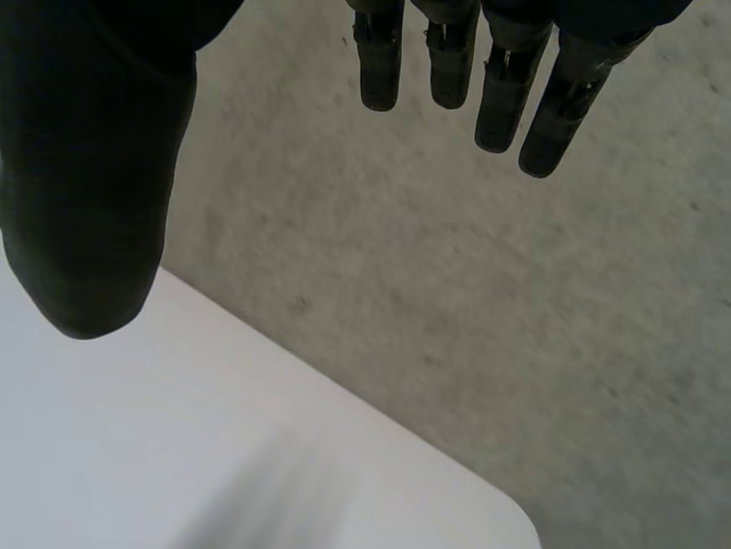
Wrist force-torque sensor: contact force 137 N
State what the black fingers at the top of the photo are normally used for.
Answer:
They are normally used for gripping and handling objects.
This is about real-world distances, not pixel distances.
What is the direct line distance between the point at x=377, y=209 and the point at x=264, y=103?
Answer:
Roughly 224 millimeters
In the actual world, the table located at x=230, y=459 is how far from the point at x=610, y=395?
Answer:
Roughly 498 millimeters
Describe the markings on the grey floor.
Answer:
Mottled, with small dark specks
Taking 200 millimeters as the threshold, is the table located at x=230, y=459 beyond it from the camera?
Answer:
Yes
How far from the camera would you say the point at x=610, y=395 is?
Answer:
Roughly 608 millimeters
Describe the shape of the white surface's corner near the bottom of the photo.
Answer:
The corner is rounded.
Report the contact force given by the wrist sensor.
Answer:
137 N
